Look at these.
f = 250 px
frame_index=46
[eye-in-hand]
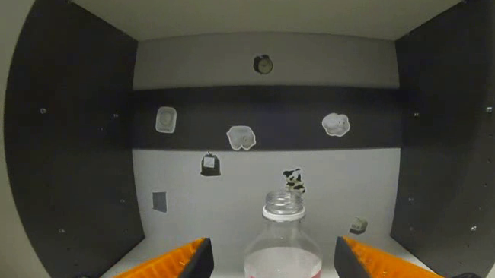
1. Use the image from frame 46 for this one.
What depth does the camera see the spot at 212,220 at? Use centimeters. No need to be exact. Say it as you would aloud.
Forty-one centimetres
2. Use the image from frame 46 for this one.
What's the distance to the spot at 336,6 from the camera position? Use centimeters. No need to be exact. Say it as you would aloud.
Twenty-eight centimetres
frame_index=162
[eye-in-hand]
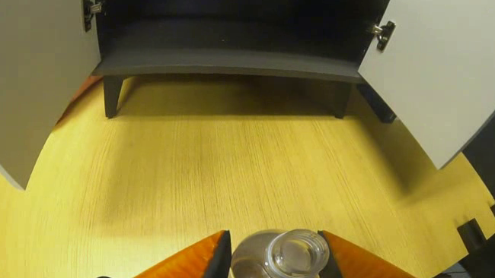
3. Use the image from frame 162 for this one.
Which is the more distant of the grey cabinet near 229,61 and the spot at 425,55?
The grey cabinet near 229,61
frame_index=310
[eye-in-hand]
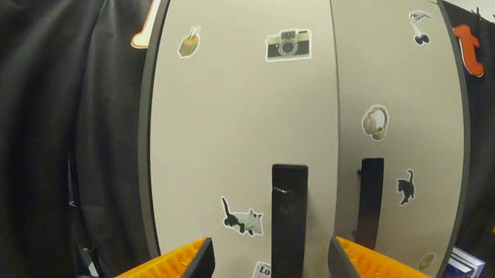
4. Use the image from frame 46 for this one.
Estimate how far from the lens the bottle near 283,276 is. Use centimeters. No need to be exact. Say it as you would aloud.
Fifteen centimetres
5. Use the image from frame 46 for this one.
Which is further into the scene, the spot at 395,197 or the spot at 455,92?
The spot at 395,197
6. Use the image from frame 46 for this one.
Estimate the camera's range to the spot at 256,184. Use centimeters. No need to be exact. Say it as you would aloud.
Forty centimetres
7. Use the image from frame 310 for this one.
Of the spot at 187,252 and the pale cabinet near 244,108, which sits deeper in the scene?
The pale cabinet near 244,108
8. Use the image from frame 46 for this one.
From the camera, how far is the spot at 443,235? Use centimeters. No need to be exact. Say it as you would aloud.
Twenty-two centimetres
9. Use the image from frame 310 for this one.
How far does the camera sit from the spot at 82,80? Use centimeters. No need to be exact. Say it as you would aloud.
Sixty-three centimetres
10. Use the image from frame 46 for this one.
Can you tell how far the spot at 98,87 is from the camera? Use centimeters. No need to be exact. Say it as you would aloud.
Thirty-one centimetres
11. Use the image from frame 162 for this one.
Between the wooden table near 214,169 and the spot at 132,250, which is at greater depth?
The wooden table near 214,169
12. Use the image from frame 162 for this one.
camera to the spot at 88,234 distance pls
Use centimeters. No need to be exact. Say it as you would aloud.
Twenty-six centimetres
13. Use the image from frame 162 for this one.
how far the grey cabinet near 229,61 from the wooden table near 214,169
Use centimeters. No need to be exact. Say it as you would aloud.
Nineteen centimetres
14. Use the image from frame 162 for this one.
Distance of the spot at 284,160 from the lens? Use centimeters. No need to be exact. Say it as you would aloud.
Thirty-nine centimetres
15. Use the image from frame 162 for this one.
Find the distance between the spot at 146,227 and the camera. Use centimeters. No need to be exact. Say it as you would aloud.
Twenty-eight centimetres
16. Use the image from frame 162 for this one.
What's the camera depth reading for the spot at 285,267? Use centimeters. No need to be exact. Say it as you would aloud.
Ten centimetres
